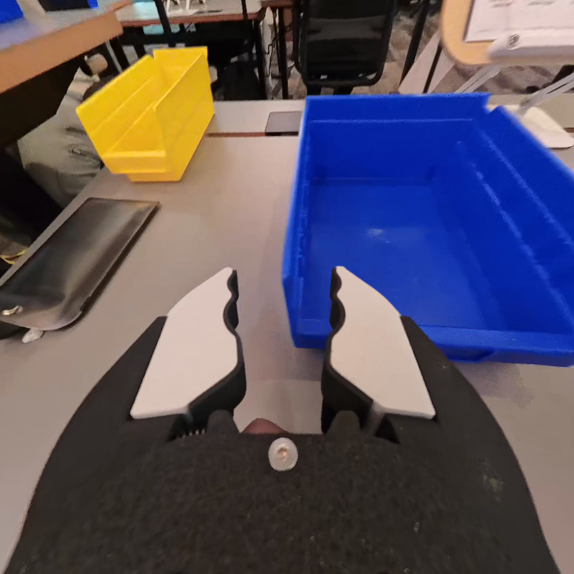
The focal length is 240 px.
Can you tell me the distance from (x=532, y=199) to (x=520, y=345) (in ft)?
0.455

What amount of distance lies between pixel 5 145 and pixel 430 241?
580 millimetres

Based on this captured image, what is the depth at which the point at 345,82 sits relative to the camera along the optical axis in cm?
146.5

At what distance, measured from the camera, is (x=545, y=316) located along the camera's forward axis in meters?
0.188

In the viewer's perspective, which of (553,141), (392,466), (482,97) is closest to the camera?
(392,466)

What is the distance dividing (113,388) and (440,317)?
0.255 meters

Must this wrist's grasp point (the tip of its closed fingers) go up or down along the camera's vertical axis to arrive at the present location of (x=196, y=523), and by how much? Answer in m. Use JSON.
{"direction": "down", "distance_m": 0.049}

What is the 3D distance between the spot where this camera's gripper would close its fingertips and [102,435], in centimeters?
10.6

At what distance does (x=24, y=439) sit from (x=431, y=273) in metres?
0.392

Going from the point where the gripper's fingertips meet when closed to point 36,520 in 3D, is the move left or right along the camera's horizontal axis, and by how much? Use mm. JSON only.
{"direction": "left", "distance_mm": 44}

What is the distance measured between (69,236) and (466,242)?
49.1 centimetres

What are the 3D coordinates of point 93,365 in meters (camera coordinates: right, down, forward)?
(-0.177, 0.072, 0.220)

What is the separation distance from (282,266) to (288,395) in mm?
115

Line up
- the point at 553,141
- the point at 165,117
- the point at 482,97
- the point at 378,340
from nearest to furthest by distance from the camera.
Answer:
the point at 378,340 < the point at 482,97 < the point at 165,117 < the point at 553,141

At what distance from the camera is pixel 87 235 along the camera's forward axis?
309 mm

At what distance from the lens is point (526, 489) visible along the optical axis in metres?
0.048

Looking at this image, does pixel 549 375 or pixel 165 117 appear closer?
pixel 549 375

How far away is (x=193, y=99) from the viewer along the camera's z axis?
0.410 m

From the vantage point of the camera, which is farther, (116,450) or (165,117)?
(165,117)

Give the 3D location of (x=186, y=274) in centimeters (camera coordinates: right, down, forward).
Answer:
(-11.5, -1.4, 27.6)

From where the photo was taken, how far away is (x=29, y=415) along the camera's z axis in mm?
198

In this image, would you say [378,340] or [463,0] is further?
[463,0]

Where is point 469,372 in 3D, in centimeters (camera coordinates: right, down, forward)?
(15.3, 7.2, 20.2)

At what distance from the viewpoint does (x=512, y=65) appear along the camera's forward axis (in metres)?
0.309

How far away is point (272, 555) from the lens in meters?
0.037

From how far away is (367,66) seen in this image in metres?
1.416

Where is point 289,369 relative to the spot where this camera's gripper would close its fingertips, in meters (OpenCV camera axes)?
(0.003, 0.082, 0.067)
